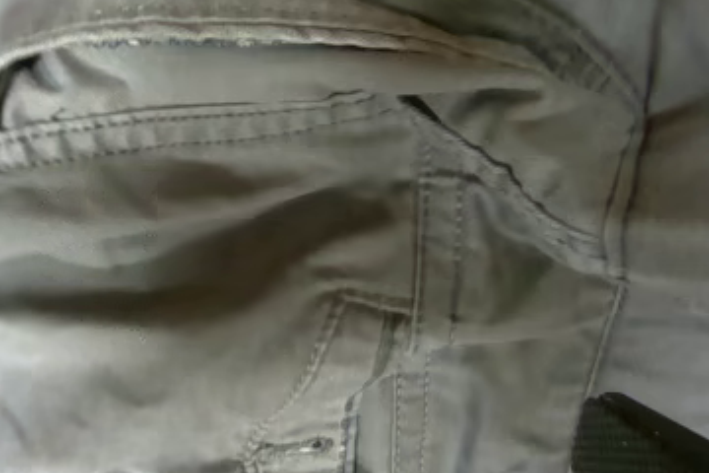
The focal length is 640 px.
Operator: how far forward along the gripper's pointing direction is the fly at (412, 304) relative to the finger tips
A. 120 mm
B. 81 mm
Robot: B. 81 mm
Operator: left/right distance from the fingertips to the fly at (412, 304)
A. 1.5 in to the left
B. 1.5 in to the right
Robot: B. 1.5 in to the right
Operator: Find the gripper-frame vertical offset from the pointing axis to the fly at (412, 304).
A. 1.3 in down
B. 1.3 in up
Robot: A. 1.3 in down
